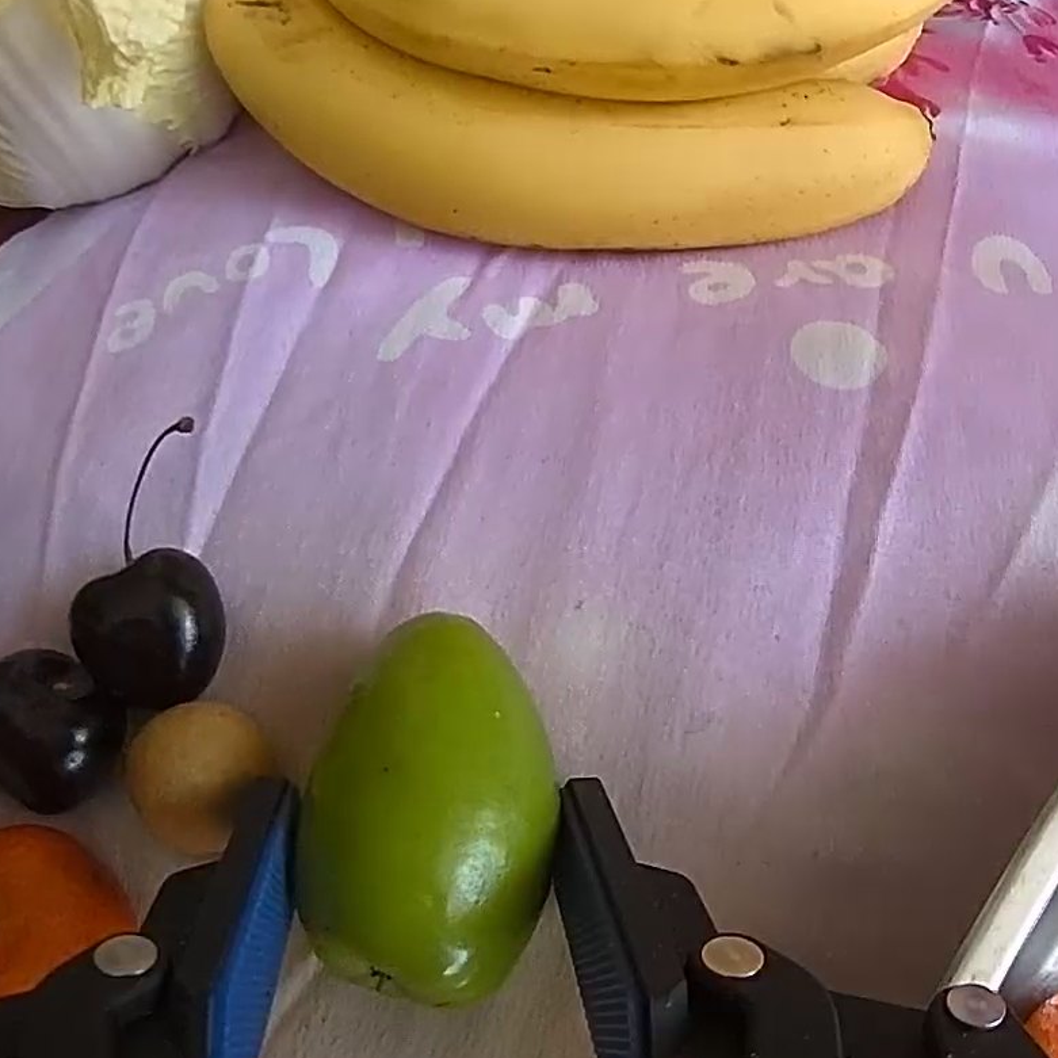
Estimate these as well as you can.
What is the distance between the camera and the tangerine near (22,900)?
about 4.5 inches
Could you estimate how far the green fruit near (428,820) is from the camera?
about 4.0 inches
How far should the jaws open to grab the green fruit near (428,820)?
about 1.3 inches
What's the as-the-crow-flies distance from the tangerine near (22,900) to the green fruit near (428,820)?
about 2.7 inches
